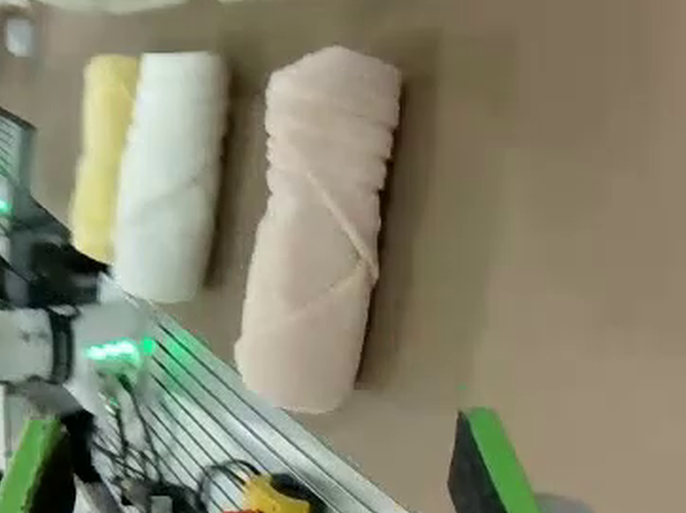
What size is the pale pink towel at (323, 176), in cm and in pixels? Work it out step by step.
Physical size ≈ 21.8 cm
Endpoints: (294, 410), (340, 48)
Size in pixels = √((340 − 294)² + (410 − 48)²) = 365 px
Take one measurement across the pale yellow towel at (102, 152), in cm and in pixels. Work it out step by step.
Physical size ≈ 20.8 cm
Endpoints: (91, 257), (113, 55)
Size in pixels = √((113 − 91)² + (257 − 55)²) = 203 px
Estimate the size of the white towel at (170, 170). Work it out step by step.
Physical size ≈ 20.8 cm
Endpoints: (154, 299), (185, 53)
Size in pixels = √((185 − 154)² + (299 − 53)²) = 248 px
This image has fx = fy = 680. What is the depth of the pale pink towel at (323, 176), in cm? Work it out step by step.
Distance = focal length × physical size ÷ size in pixels = 680 × 21.8 ÷ 365 = 40.6 cm
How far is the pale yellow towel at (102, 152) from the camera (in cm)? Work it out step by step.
Distance = focal length × physical size ÷ size in pixels = 680 × 20.8 ÷ 203 = 69.7 cm
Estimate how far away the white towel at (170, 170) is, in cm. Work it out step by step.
Distance = focal length × physical size ÷ size in pixels = 680 × 20.8 ÷ 248 = 57.0 cm
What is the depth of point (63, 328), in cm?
103.3
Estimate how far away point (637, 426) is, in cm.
28.1
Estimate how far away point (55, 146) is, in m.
1.029
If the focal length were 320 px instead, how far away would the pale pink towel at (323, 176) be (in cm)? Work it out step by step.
Distance = focal length × physical size ÷ size in pixels = 320 × 21.8 ÷ 365 = 19.1 cm
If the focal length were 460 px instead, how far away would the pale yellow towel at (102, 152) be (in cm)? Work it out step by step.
Distance = focal length × physical size ÷ size in pixels = 460 × 20.8 ÷ 203 = 47.1 cm
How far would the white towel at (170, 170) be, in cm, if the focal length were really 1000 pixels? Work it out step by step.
Distance = focal length × physical size ÷ size in pixels = 1000 × 20.8 ÷ 248 = 83.9 cm
